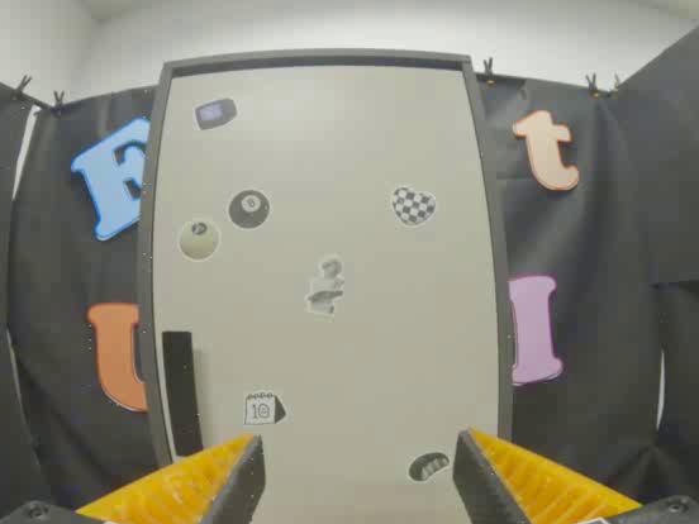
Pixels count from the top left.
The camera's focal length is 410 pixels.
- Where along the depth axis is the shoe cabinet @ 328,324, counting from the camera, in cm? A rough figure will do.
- 42 cm
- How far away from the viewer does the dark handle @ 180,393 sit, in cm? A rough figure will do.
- 39 cm
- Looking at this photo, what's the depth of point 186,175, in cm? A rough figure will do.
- 44 cm
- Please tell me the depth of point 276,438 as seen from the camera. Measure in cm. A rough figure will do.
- 39 cm
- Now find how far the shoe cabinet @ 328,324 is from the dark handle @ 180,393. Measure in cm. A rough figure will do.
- 18 cm
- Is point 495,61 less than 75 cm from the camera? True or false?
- false
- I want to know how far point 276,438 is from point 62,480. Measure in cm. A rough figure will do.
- 91 cm
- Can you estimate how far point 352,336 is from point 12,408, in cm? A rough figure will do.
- 102 cm
